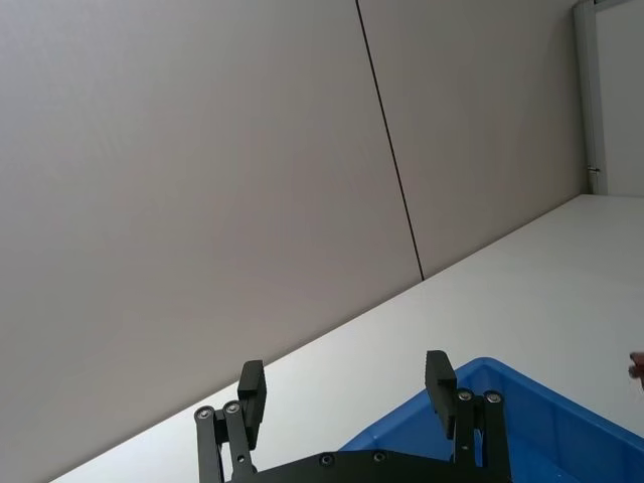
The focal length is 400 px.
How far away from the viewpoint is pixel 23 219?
401 mm

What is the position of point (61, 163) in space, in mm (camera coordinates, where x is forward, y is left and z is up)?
(411, 274, 75)

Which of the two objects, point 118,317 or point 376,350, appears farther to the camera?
point 376,350

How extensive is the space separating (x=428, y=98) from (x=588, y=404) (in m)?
0.442

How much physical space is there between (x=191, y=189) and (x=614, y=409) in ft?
1.553

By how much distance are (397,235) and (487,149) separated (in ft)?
0.727

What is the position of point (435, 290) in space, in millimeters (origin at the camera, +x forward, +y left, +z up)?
(605, -170, -84)

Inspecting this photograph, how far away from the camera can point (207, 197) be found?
48.1 cm

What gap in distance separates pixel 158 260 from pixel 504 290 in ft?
1.497

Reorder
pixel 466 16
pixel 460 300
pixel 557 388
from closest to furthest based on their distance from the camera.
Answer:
pixel 557 388
pixel 460 300
pixel 466 16

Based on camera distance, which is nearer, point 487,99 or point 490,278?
point 490,278

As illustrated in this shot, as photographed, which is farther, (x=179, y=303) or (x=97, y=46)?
(x=179, y=303)

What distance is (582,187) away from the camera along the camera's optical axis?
0.780 meters

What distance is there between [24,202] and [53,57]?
0.149 metres

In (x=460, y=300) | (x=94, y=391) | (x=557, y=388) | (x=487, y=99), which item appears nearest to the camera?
(x=557, y=388)

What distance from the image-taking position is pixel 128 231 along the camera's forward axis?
0.447 m

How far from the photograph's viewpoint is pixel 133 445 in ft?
1.506

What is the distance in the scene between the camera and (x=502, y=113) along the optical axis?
663mm

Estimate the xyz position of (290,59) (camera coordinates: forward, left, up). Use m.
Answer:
(0.501, 0.042, 0.223)

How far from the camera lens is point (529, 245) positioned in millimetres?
651

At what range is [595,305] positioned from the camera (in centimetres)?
46.6

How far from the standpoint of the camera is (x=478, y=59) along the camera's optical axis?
0.624 metres

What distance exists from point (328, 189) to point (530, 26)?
0.456m
